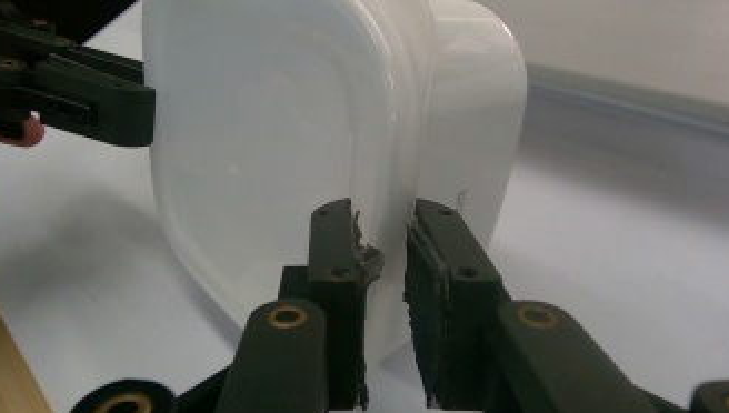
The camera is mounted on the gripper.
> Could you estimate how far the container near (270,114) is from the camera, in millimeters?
140 millimeters
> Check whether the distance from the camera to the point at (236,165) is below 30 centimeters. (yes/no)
Yes
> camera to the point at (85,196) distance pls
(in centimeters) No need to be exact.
31 centimeters
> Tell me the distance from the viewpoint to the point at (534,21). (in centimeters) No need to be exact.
25 centimeters
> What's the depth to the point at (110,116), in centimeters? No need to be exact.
17 centimeters
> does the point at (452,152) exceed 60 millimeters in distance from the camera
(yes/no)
Yes
